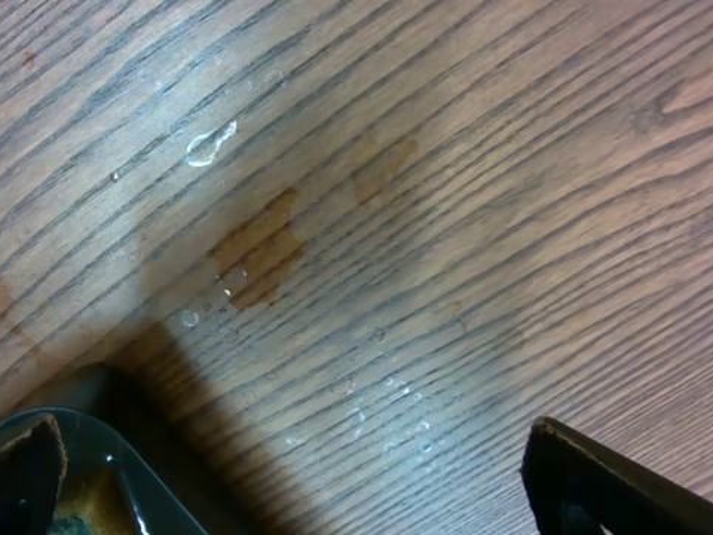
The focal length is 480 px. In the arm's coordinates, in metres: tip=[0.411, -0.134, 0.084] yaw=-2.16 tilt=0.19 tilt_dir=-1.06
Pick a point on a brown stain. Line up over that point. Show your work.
Brown stain: pixel (259, 254)
Spot straight below the gripper: (271, 299)
Error right in the picture ≈ -0.004 m
Error up in the picture ≈ 0.017 m
Picture right, in the arm's axes = (cos(yaw), sin(yaw)) = (cos(-2.16), sin(-2.16)) = (-0.556, -0.831)
Picture up, in the arm's axes = (-sin(yaw), cos(yaw)) = (0.831, -0.556)
Move = error right × picture right + error up × picture up = -0.004 × (-0.556, -0.831) + 0.017 × (0.831, -0.556) = (0.016, -0.006) m
Target = tip + move = (0.411, -0.134) + (0.016, -0.006) = (0.427, -0.140) m
Length of the move = √(0.016² + (-0.006)²) = 0.017 m
Lined up to begin with (within 0.02 m)? 0.017 < 0.02, so yes
